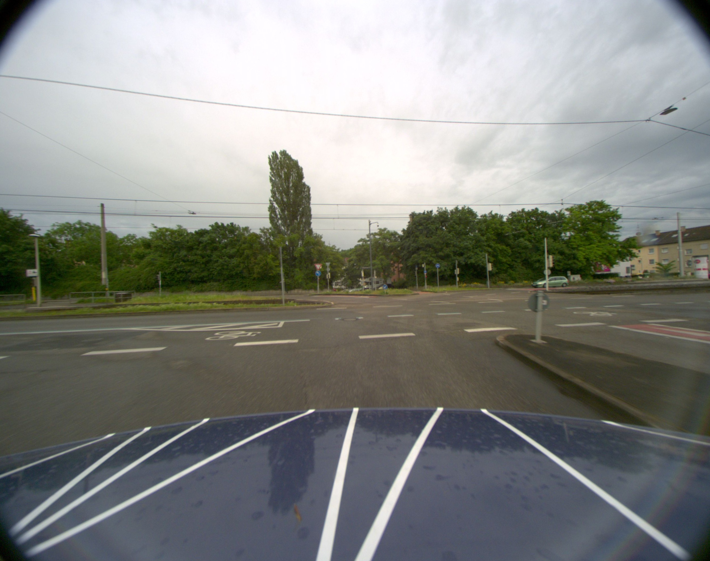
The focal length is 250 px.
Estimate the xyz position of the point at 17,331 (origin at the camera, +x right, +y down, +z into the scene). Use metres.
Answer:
(-11.88, 1.70, 8.73)

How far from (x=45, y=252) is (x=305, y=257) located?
3202 centimetres

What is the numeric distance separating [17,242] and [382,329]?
49.1m

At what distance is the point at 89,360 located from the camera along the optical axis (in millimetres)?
5383

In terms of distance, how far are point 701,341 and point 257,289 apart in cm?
3743

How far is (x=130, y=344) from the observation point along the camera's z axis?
6.67m

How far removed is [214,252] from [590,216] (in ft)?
198

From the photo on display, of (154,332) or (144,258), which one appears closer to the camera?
(154,332)

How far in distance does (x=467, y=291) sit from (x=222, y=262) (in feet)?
101

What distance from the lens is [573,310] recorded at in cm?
1139

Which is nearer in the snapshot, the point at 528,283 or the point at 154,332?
the point at 154,332

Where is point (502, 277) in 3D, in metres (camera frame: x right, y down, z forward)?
(24.02, -1.00, 40.98)

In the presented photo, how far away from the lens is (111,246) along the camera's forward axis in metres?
39.5

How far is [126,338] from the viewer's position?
7413mm

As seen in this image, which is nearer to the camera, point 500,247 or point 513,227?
point 500,247

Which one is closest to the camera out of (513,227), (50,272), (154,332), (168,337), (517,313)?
(168,337)

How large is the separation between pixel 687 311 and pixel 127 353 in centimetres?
1969

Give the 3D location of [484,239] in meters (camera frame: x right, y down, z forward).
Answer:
(19.06, -6.61, 37.18)

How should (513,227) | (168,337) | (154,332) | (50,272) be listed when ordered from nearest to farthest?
(168,337) → (154,332) → (50,272) → (513,227)

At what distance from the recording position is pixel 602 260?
134ft

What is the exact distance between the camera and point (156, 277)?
33.3 meters

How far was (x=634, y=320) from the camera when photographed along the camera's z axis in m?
8.72

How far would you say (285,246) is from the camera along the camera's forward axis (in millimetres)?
36478
